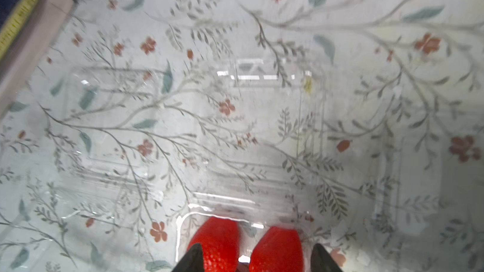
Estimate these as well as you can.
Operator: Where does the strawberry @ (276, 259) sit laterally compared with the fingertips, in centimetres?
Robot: Right by 1.1 cm.
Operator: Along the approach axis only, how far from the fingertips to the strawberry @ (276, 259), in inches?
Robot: 0.9 in.
